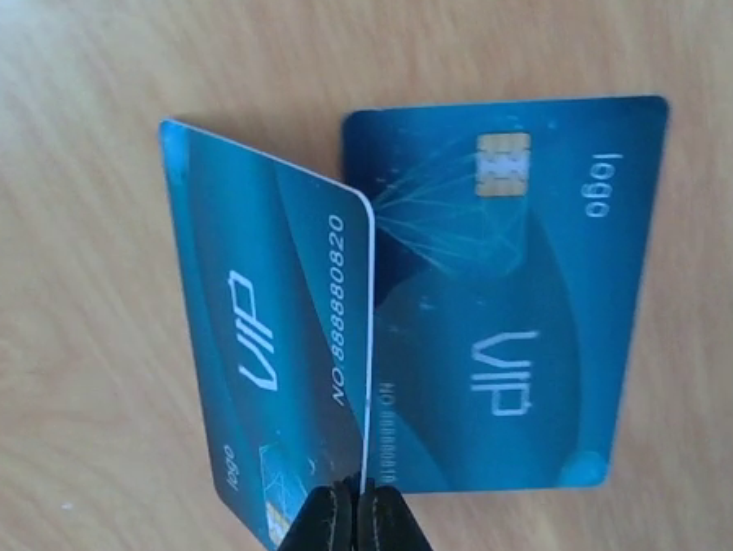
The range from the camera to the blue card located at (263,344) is 0.10m.
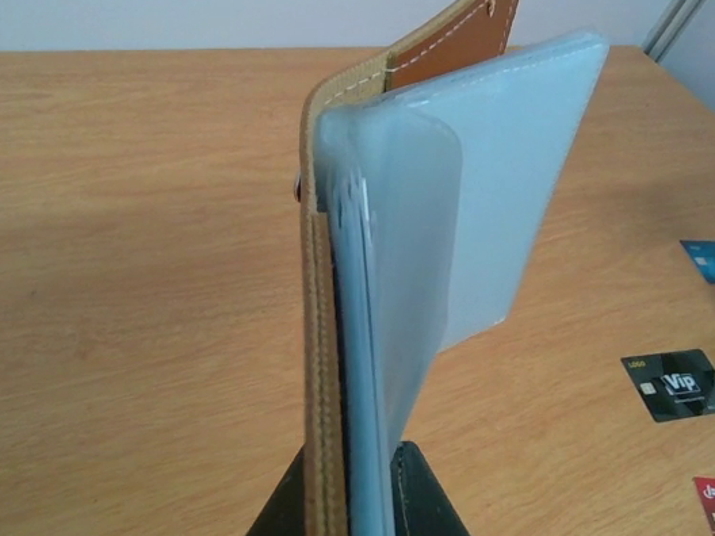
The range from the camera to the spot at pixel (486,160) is 0.11m.
